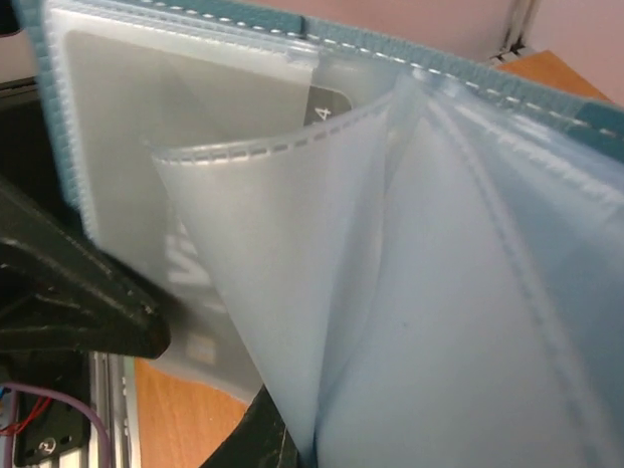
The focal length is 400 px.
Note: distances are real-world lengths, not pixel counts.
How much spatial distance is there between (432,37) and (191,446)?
2.150 feet

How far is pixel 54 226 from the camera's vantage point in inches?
3.65

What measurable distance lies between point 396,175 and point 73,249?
0.074 m

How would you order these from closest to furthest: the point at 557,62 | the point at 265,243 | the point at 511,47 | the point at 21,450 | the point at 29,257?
the point at 265,243 < the point at 29,257 < the point at 21,450 < the point at 557,62 < the point at 511,47

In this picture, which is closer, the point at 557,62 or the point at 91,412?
the point at 91,412

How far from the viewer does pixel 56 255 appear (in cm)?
8.8

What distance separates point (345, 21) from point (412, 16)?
109mm

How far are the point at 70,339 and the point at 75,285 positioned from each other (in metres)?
0.030

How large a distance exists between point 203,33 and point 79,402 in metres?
0.452

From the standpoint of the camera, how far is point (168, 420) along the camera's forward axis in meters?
0.395

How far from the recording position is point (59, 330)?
0.357ft

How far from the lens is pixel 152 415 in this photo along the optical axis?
0.399 metres

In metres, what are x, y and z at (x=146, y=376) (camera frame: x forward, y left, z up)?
(0.422, 0.179, -0.153)

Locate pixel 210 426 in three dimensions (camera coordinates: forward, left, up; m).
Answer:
(0.388, 0.100, -0.190)

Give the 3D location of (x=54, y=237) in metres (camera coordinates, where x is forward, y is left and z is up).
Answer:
(0.090, 0.060, -0.001)

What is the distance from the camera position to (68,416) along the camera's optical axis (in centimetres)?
39.6

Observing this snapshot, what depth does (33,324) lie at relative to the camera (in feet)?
0.365

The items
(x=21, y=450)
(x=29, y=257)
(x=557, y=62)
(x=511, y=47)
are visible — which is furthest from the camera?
(x=511, y=47)

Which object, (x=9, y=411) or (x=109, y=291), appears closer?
(x=109, y=291)

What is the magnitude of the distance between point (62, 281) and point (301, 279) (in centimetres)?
6.2

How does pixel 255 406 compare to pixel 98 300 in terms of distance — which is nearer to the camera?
pixel 255 406

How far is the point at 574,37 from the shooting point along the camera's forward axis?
0.574 meters

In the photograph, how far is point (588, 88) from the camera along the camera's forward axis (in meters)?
0.570
